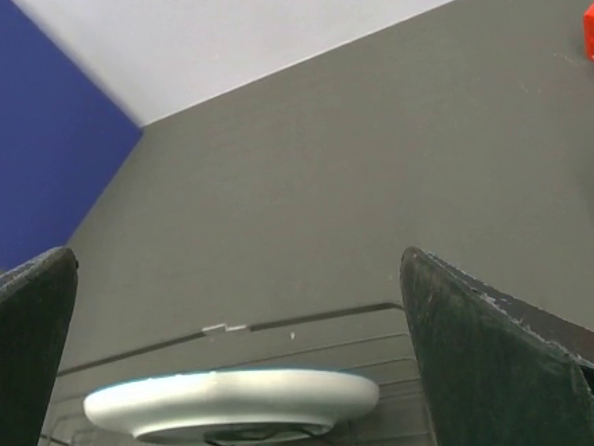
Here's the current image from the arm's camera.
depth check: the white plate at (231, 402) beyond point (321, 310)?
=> no
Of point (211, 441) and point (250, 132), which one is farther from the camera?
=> point (250, 132)
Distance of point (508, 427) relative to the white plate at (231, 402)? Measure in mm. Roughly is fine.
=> 228mm
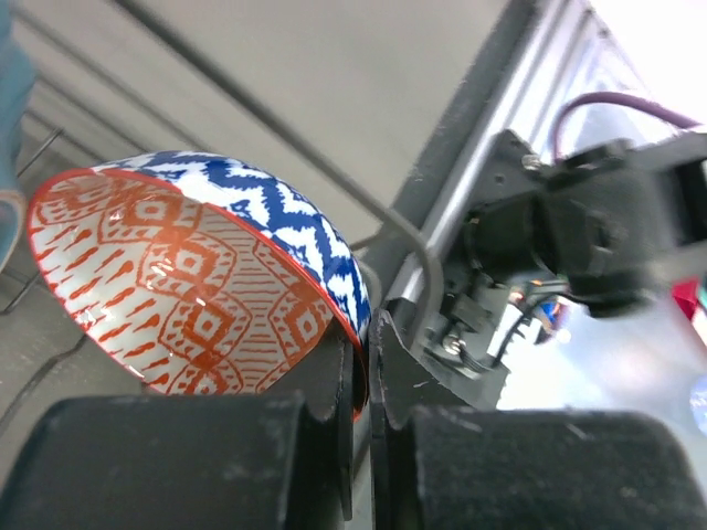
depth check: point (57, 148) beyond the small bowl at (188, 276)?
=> yes
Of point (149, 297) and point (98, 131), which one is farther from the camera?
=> point (98, 131)
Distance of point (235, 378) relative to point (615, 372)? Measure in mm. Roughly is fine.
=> 378mm
